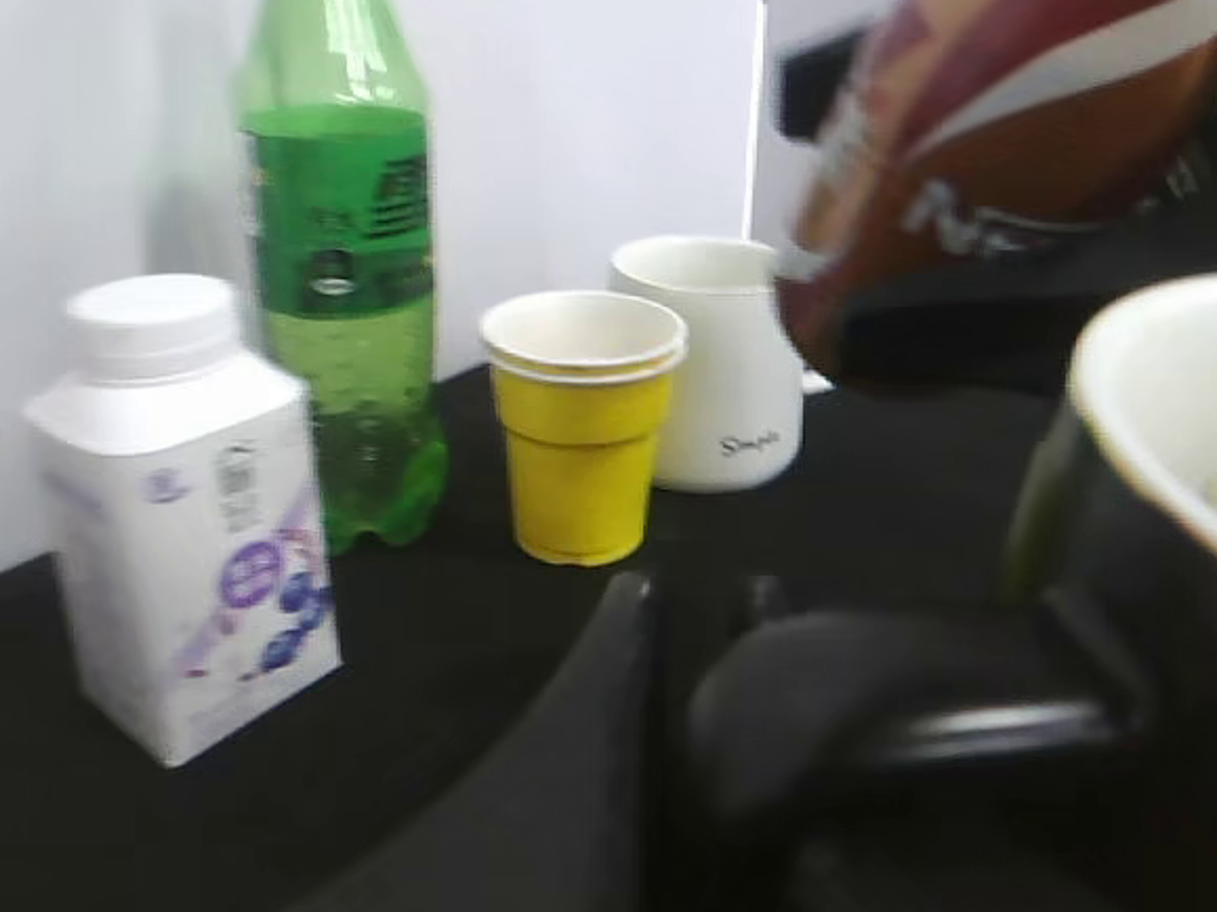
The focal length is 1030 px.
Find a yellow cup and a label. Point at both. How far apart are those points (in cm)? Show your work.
Yellow cup: pixel (585, 364), depth ~ 34.0 cm
Label: pixel (339, 217), depth ~ 32.7 cm
Difference across the image ~ 8.9 cm
Depth difference = 34.0 - 32.7 = 1.3 cm
Total distance = sqrt(difference across the image**2 + depth difference**2) = sqrt(8.9**2 + 1.3**2) = 9.0 cm
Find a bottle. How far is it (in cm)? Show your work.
Location: (333, 101)
Opposite edges: (255, 231), (429, 221)
Size in the image = sqrt((429 - 255)**2 + (231 - 221)**2) = 174 px
Physical size ~ 5.4 cm
Distance = focal length * physical size / size in the image = 1030 * 5.4 / 174 = 32.0 cm
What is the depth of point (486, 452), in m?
0.46
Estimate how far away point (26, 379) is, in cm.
35.3
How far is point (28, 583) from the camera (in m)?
0.35
